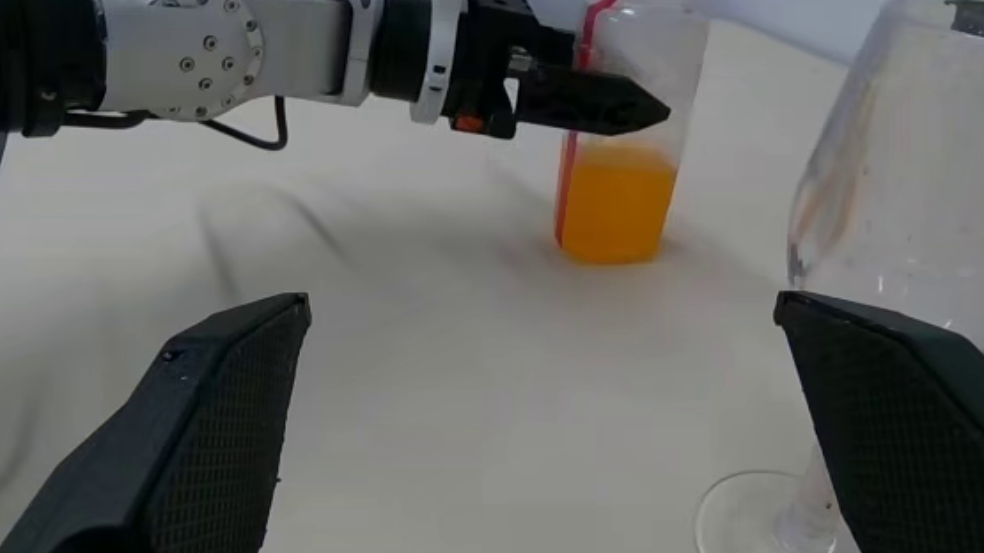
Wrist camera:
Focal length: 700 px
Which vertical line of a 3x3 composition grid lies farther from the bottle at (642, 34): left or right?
left
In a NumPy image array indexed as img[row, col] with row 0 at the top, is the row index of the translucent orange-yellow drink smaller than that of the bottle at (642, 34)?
no
